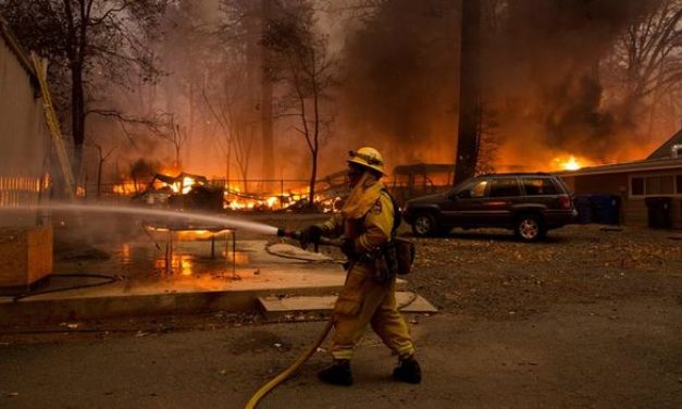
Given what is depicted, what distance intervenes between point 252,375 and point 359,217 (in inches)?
55.6

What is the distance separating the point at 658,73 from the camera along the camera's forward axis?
1622 inches

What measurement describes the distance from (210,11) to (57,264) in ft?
130

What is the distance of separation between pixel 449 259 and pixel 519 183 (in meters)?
4.54

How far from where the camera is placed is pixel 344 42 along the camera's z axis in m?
35.9

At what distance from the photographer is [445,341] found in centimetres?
520

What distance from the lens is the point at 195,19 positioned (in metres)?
44.6

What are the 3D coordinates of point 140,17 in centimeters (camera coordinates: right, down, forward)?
(-664, -618, 1894)

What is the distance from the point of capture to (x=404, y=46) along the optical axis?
32.5 m

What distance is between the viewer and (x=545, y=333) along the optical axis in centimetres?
549

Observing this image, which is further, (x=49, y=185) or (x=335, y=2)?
(x=335, y=2)

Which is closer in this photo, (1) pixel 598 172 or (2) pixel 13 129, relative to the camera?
(2) pixel 13 129

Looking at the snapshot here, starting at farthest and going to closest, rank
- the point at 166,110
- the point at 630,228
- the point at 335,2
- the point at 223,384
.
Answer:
the point at 166,110, the point at 335,2, the point at 630,228, the point at 223,384

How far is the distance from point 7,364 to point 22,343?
63 centimetres

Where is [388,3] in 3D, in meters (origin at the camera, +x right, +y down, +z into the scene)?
(2.75, -11.54, 32.84)

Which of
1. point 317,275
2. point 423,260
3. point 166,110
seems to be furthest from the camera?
point 166,110

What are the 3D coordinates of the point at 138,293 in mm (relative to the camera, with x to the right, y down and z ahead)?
(-2089, 915, 5898)

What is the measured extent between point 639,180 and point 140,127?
1520 inches

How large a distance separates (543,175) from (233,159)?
3937cm

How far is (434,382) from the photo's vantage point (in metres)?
4.08

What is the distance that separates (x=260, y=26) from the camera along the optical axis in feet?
124

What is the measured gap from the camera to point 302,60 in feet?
92.2

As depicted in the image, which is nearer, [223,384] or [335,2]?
[223,384]
